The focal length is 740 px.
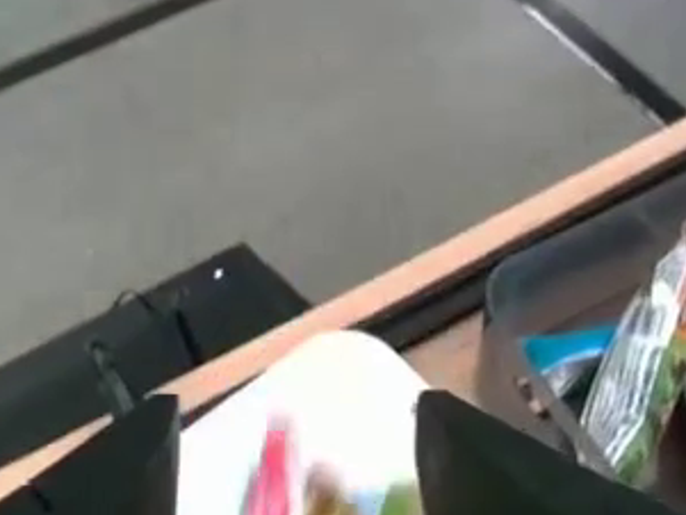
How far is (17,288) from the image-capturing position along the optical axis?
1.39m

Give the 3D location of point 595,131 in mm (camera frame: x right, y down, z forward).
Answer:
(530, -267, 1687)

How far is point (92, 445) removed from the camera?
8.1 cm

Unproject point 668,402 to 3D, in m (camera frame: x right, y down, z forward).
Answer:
(0.135, 0.062, 0.329)

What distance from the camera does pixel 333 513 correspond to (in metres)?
0.27

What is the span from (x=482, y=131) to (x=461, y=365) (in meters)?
1.35

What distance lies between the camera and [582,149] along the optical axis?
5.431ft

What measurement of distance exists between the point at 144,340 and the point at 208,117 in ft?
3.31

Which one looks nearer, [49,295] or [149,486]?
[149,486]

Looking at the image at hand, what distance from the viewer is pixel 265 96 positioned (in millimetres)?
1719

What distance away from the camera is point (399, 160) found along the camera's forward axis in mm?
1620

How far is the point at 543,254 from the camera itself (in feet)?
1.16

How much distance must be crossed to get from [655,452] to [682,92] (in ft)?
5.42

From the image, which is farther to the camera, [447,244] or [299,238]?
[299,238]

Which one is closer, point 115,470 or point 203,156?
point 115,470

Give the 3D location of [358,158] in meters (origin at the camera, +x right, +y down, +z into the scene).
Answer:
(0.027, -0.210, 1.621)

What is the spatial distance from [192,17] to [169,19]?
0.191 feet

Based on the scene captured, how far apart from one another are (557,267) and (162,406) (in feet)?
1.01

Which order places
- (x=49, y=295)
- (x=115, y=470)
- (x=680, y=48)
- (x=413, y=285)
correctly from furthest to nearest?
(x=680, y=48) > (x=49, y=295) > (x=413, y=285) > (x=115, y=470)

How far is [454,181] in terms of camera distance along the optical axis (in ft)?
5.22

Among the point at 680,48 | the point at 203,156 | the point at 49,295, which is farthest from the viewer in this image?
the point at 680,48

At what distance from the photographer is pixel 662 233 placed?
40.6 cm
